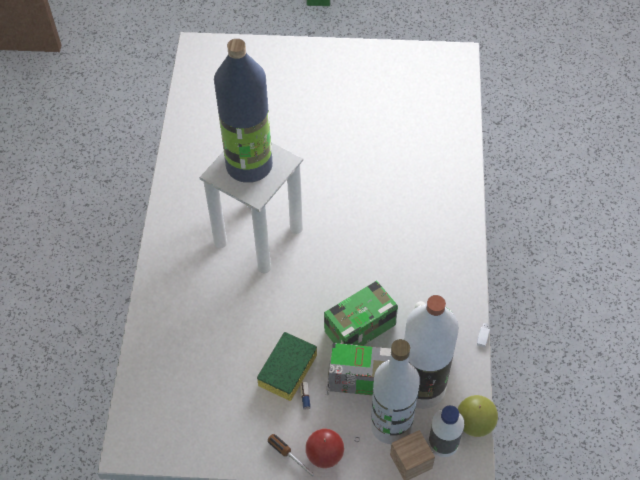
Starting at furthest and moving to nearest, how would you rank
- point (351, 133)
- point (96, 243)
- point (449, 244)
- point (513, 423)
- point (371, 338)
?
point (96, 243) → point (513, 423) → point (351, 133) → point (449, 244) → point (371, 338)

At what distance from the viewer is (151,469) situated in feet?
5.931

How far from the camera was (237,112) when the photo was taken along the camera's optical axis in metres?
1.712

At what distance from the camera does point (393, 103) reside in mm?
2276

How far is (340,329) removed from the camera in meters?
1.873

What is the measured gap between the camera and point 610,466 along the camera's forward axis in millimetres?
2591

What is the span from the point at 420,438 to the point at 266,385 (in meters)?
0.300

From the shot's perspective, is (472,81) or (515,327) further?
(515,327)

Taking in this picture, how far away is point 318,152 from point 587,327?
41.52 inches

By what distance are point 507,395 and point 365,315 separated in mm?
952

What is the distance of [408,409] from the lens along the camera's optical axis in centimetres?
171.9

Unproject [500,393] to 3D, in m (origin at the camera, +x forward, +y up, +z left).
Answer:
(2.706, -0.408, -0.480)

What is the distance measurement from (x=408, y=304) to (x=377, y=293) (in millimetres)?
102

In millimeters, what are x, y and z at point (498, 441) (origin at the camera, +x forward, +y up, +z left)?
(2631, -521, -461)

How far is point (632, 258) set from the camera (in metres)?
2.937

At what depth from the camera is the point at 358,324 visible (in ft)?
6.164

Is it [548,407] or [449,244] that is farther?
[548,407]
